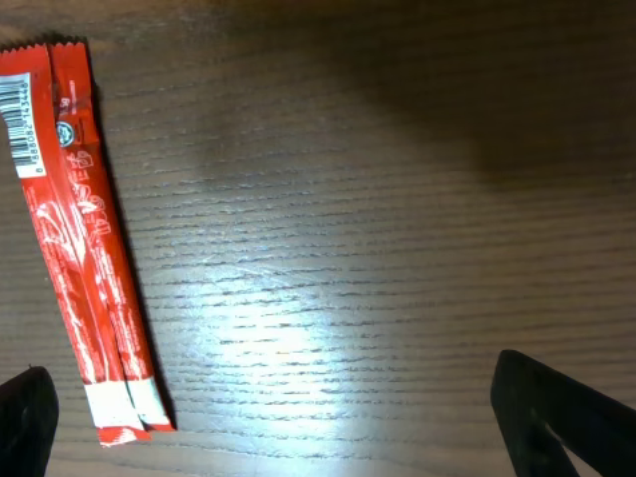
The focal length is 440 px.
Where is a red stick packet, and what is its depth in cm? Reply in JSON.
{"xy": [40, 78], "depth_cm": 13.5}
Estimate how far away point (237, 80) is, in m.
0.137
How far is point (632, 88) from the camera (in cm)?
12.5
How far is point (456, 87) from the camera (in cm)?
13.0
